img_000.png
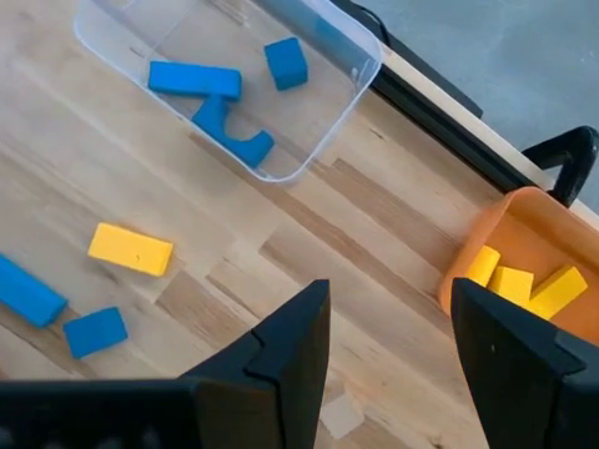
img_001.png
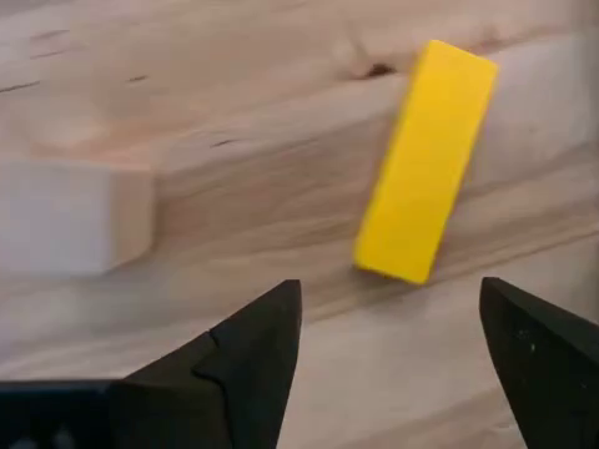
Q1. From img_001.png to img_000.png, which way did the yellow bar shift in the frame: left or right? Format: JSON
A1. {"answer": "left"}

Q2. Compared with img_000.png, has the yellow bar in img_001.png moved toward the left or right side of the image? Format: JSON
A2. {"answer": "right"}

